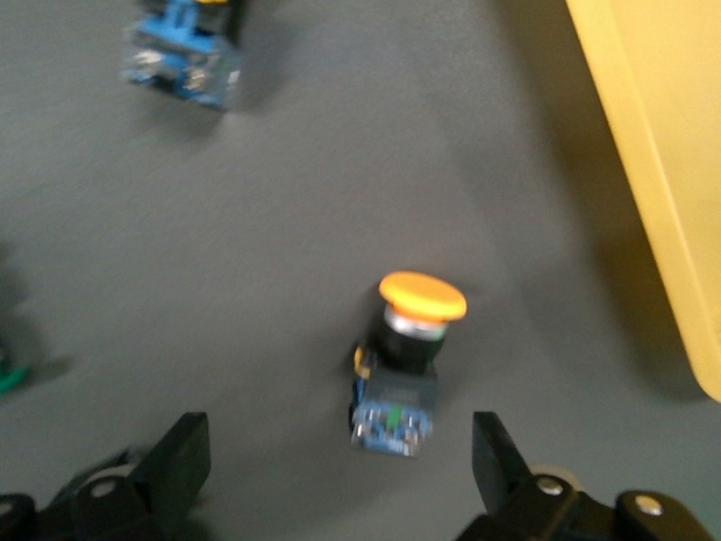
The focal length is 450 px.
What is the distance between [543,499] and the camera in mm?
100

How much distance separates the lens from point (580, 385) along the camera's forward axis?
0.240m

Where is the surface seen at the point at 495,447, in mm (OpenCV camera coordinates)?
(38, 49, 124)

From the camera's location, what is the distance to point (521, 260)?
8.66 inches

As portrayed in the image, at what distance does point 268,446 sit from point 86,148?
6.48 inches

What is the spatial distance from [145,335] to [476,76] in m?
0.192

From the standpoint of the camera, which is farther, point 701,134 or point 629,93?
point 701,134

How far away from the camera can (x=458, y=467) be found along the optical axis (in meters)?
0.247

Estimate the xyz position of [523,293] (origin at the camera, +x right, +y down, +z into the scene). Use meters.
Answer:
(0.082, 0.012, 0.225)

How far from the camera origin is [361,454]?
9.43 inches

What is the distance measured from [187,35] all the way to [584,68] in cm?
16.6

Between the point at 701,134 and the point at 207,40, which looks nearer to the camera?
the point at 207,40

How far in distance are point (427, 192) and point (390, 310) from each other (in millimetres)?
57

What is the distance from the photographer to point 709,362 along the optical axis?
0.675ft

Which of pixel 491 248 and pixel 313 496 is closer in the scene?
pixel 491 248

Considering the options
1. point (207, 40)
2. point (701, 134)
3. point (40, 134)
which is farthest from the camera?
point (701, 134)

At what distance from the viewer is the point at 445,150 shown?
20.4cm

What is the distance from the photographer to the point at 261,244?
0.207m

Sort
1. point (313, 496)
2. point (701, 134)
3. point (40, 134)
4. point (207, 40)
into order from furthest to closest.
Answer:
point (313, 496) → point (701, 134) → point (40, 134) → point (207, 40)

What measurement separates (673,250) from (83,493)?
0.737ft

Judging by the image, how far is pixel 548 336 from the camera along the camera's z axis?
9.11 inches

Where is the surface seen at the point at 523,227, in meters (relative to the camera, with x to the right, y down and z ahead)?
(0.078, -0.021, 0.215)

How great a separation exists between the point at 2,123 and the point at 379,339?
18.4 centimetres
